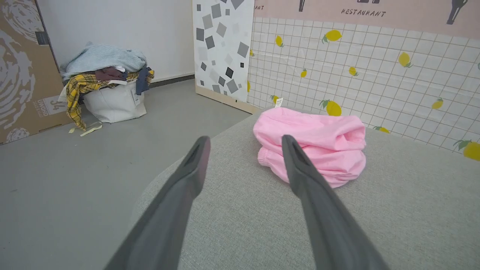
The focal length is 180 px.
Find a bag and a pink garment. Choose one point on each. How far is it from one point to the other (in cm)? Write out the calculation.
Bag: pixel (114, 104), depth ≈ 113.4 cm
Pink garment: pixel (329, 136), depth ≈ 28.2 cm
Gap across the image ≈ 92.8 cm
Depth gap = 113.4 − 28.2 = 85.2 cm
Total distance = √(gap across the image² + depth gap²) = √(92.8² + 85.2²) = 126.0 cm
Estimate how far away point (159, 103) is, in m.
1.500
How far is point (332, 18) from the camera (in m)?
0.840
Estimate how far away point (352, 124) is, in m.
0.312
